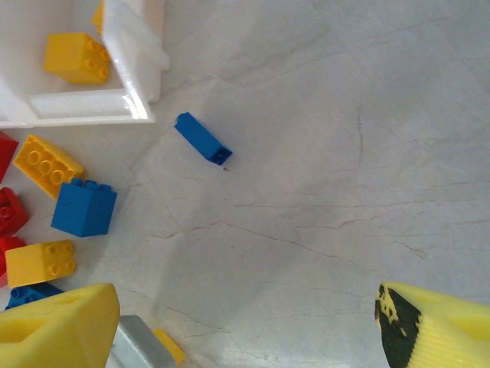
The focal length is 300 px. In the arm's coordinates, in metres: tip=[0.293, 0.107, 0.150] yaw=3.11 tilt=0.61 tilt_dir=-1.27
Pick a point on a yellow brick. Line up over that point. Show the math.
Yellow brick: pixel (41, 262)
Where the gripper would land: (287, 252)
Gap right in the image ~ -0.198 m
Gap up in the image ~ -0.008 m
Image right, in the arm's axes = (cos(yaw), sin(yaw)) = (cos(3.11), sin(3.11)) = (-1.000, 0.032)
Image up, in the arm's axes = (-sin(yaw), cos(yaw)) = (-0.032, -1.000)
Move = gap right * image right + gap up * image up = -0.198 * (-1.000, 0.032) + (-0.008) * (-0.032, -1.000) = (0.198, 0.002) m
New position = tip + move = (0.293, 0.107) + (0.198, 0.002) = (0.491, 0.109) m
Distance to move = sqrt(0.198**2 + 0.002**2) = 0.198 m
Lined up already (within 0.02 m)? 0.198 >= 0.02, so no
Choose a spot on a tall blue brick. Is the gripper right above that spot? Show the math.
Tall blue brick: pixel (23, 295)
Where the gripper would land: (287, 252)
Gap right in the image ~ -0.230 m
Gap up in the image ~ -0.039 m
Image right, in the arm's axes = (cos(yaw), sin(yaw)) = (cos(3.11), sin(3.11)) = (-1.000, 0.032)
Image up, in the arm's axes = (-sin(yaw), cos(yaw)) = (-0.032, -1.000)
Move = gap right * image right + gap up * image up = -0.230 * (-1.000, 0.032) + (-0.039) * (-0.032, -1.000) = (0.231, 0.032) m
New position = tip + move = (0.293, 0.107) + (0.231, 0.032) = (0.524, 0.139) m
Distance to move = sqrt(0.231**2 + 0.032**2) = 0.233 m
Lined up (within 0.02 m)? 0.233 >= 0.02, so no
